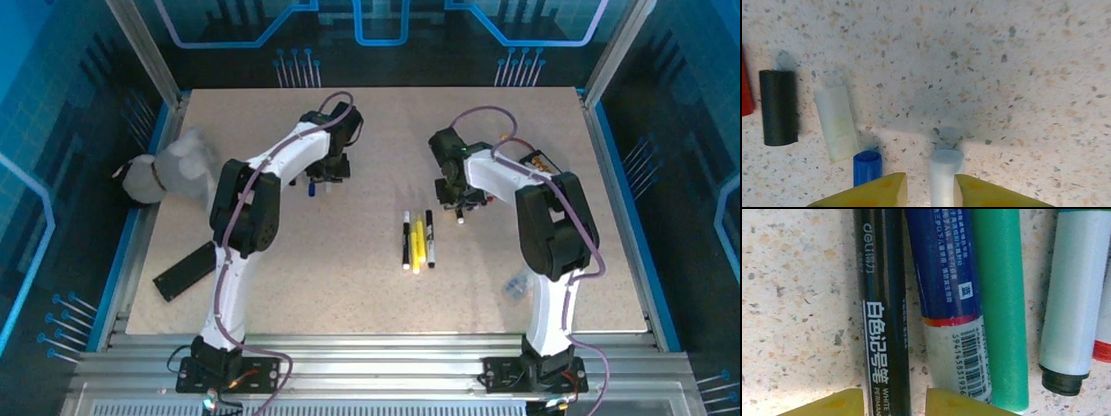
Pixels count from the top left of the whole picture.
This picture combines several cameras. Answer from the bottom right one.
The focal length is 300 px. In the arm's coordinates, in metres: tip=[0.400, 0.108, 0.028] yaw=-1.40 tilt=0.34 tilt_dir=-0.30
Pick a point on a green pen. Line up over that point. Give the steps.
Green pen: pixel (991, 261)
Where the gripper would land: (894, 402)
Error right in the image: about 0.031 m
Error up in the image: about 0.044 m
Image right, in the arm's axes = (cos(yaw), sin(yaw)) = (cos(-1.40), sin(-1.40)) = (0.170, -0.985)
Image up, in the arm's axes = (-sin(yaw), cos(yaw)) = (0.985, 0.170)
Move = error right * image right + error up * image up = 0.031 * (0.170, -0.985) + 0.044 * (0.985, 0.170) = (0.049, -0.023) m
Goal = tip + move = (0.400, 0.108) + (0.049, -0.023) = (0.449, 0.085) m
Distance to move = sqrt(0.049^2 + (-0.023)^2) = 0.054 m
Already lined up (within 0.02 m)? 0.054 >= 0.02, so no
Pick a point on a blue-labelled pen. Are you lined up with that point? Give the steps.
Blue-labelled pen: pixel (939, 246)
Where the gripper would land: (894, 402)
Error right in the image: about 0.012 m
Error up in the image: about 0.049 m
Image right, in the arm's axes = (cos(yaw), sin(yaw)) = (cos(-1.40), sin(-1.40)) = (0.170, -0.985)
Image up, in the arm's axes = (-sin(yaw), cos(yaw)) = (0.985, 0.170)
Move = error right * image right + error up * image up = 0.012 * (0.170, -0.985) + 0.049 * (0.985, 0.170) = (0.050, -0.003) m
Goal = tip + move = (0.400, 0.108) + (0.050, -0.003) = (0.450, 0.105) m
Distance to move = sqrt(0.050^2 + (-0.003)^2) = 0.050 m
Lined up (within 0.02 m)? 0.050 >= 0.02, so no
